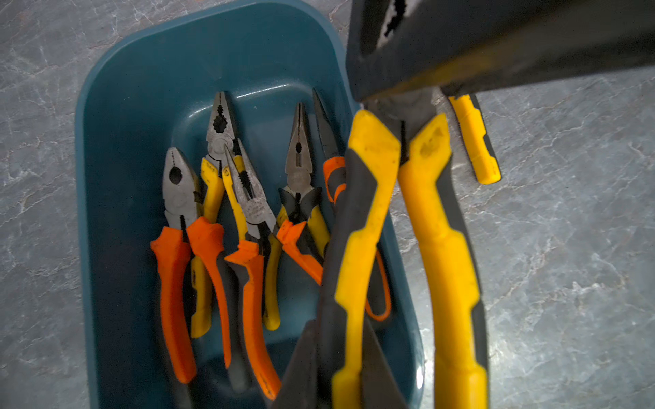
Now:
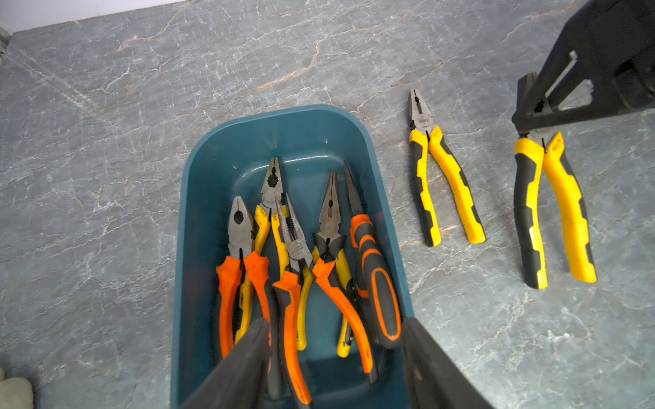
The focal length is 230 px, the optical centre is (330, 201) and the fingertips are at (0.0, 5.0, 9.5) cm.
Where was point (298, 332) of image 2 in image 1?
[267, 310]
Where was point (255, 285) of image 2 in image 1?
[204, 260]
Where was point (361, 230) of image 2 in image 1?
[335, 178]
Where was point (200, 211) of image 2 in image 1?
[124, 171]
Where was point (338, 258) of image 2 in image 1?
[312, 217]
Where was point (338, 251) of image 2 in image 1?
[312, 209]
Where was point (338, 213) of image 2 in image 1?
[309, 160]
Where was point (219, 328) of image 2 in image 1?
[161, 316]
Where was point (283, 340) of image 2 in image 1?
[242, 326]
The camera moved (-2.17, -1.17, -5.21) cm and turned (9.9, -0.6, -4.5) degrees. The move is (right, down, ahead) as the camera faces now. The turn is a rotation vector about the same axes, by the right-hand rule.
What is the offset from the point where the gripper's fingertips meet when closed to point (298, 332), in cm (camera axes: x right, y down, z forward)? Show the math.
Match in image 1: (267, 310)
Lens distortion: small
Without the rotation = (267, 310) rotated by (-9.9, 0.6, 4.5) degrees = (252, 357)
Disparity in x = 252 − 298 = -46 px
Pixels from centre = 252 − 330 = -78 px
Depth = (focal length × move right − pixels from centre × move ahead) ÷ disparity = (230 × (-2.17) − (-78) × (-5.21)) ÷ (-46) = (-499.1 − 406.38) ÷ (-46) = -905.48 ÷ (-46) = 19.7 cm
Right of the camera ≈ -2.8 cm
Down from the camera ≈ 10.5 cm
Offset = (right, down, depth) − fingertips = (-2.8, 10.5, 19.7) − (0.0, 5.0, 9.5) = (-2.8, 5.5, 10.2) cm
Would the fingertips close on that exact spot? no
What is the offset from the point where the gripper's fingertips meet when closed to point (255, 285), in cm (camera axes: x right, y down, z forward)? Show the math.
Match in image 1: (204, 260)
Lens distortion: small
Without the rotation = (204, 260) rotated by (-9.9, 0.6, 4.5) degrees = (194, 293)
Disparity in x = 194 − 255 = -61 px
Pixels from centre = 194 − 330 = -136 px
Depth = (focal length × move right − pixels from centre × move ahead) ÷ disparity = (230 × (-2.17) − (-136) × (-5.21)) ÷ (-61) = (-499.1 − 708.56) ÷ (-61) = -1207.66 ÷ (-61) = 19.8 cm
Right of the camera ≈ -6.5 cm
Down from the camera ≈ 6.8 cm
Offset = (right, down, depth) − fingertips = (-6.5, 6.8, 19.8) − (0.0, 5.0, 9.5) = (-6.5, 1.8, 10.3) cm
Would the fingertips close on that exact spot? no
